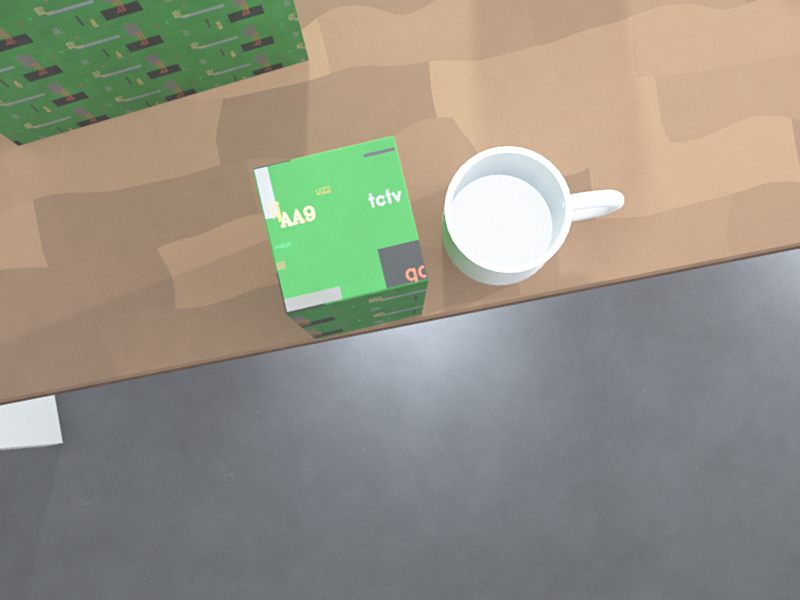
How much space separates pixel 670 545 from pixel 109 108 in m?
1.012

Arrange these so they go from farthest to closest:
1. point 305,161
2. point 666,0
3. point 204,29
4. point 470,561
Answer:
point 470,561
point 666,0
point 204,29
point 305,161

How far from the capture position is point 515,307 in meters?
1.599

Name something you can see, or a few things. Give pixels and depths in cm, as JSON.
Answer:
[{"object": "mug", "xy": [512, 214], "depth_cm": 82.2}]

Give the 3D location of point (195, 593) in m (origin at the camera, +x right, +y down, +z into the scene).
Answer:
(-0.250, 0.358, 1.569)

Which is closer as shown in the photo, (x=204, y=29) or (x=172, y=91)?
(x=204, y=29)

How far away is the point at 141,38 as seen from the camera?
27.62 inches

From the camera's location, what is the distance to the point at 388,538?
1.574 metres

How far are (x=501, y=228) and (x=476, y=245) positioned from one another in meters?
0.019

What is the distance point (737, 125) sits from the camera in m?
0.831

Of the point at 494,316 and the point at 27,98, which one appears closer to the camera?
the point at 27,98

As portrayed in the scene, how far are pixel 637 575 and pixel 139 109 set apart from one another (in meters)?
0.984

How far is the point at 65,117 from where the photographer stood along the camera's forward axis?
0.800 meters

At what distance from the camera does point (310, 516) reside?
5.173 ft

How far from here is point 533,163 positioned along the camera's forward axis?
2.509ft

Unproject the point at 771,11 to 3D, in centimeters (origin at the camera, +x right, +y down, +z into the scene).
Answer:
(24.2, -18.8, 83.8)

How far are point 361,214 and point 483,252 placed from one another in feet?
0.720

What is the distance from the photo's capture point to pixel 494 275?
30.31 inches
